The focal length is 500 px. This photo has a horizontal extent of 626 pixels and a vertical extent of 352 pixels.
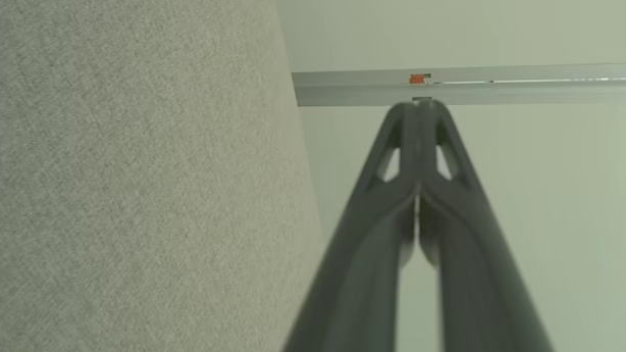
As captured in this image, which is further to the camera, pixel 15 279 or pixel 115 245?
pixel 115 245

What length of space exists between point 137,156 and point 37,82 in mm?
69

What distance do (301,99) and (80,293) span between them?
2.240ft

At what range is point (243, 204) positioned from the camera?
38.5 cm

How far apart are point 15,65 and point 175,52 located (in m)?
0.10

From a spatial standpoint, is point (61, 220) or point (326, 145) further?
point (326, 145)

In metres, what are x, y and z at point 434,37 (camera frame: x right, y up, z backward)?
(0.194, 0.221, -0.761)

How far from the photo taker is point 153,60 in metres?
0.27

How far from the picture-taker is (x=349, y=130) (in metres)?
0.91

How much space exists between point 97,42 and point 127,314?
132 millimetres

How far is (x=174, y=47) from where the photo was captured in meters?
0.29

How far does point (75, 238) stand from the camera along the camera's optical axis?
23.4cm

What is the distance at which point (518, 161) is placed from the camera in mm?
872

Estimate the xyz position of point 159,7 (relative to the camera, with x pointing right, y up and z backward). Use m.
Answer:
(-0.082, 0.090, -0.270)

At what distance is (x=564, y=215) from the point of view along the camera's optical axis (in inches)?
36.39

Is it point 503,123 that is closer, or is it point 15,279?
point 15,279

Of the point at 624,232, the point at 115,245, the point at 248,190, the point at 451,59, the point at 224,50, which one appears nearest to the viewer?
the point at 115,245

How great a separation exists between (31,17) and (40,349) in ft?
0.42

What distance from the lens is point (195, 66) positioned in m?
0.31

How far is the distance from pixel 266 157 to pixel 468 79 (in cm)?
48.5

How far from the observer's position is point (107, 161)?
246 millimetres

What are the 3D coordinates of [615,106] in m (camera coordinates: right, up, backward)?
(0.508, 0.110, -0.764)

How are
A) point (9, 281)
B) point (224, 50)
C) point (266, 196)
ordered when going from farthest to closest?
point (266, 196) → point (224, 50) → point (9, 281)
